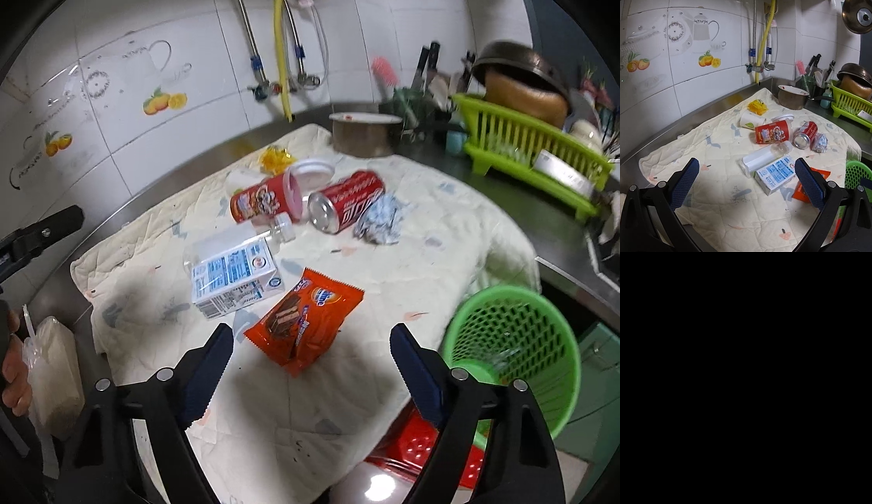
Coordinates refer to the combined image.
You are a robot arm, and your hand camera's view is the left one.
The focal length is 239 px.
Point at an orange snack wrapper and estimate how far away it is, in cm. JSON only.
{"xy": [304, 321], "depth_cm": 21.5}
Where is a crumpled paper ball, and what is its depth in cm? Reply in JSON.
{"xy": [382, 222], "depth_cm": 28.4}
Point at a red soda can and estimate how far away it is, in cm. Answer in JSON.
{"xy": [348, 202], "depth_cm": 30.7}
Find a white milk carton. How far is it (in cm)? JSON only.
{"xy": [232, 281], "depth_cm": 25.7}
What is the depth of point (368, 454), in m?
0.153
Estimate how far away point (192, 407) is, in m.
0.063
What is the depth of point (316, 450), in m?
0.156
